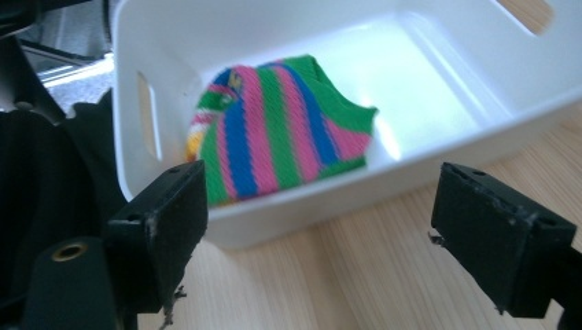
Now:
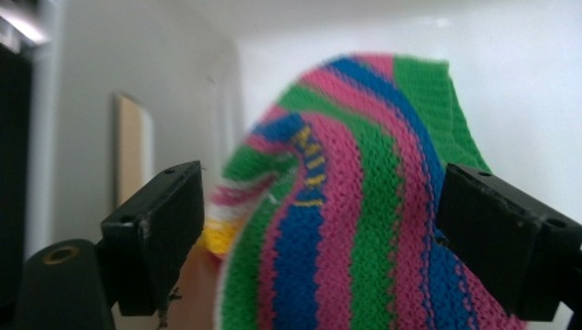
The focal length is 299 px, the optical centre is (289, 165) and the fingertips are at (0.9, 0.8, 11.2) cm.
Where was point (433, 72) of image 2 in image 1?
[302, 58]
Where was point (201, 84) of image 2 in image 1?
[180, 95]
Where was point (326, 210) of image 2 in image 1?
[246, 106]
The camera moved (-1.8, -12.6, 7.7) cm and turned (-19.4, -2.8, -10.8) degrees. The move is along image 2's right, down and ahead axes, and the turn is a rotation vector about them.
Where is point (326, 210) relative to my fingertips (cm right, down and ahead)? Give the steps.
Same point in image 1: (246, 106)
Lens distortion: small
Corrected for the turn = (246, 106) rotated by (19.4, 2.8, 10.8) degrees = (280, -17)
Parallax in y = -17 - 210 = -227 px
Pixels from centre = -17 - 165 = -182 px
Depth = (focal length × move down - pixels from centre × move ahead) / parallax = (299 × (-12.6) - (-182) × 7.7) / (-227) = (-3767.4 - (-1401.4)) / (-227) = -2366 / (-227) = 10.4 cm
Right of the camera = (x - centre x) × depth / focal length = (326 - 289) × 10.4 / 299 = 1.3 cm
Down from the camera = (y - centre y) × depth / focal length = (210 - 165) × 10.4 / 299 = 1.6 cm
Offset = (right, down, depth) - fingertips = (1.3, 1.6, 10.4) - (0.9, 0.8, 11.2) = (0.4, 0.8, -0.8) cm
Between the fingers? yes
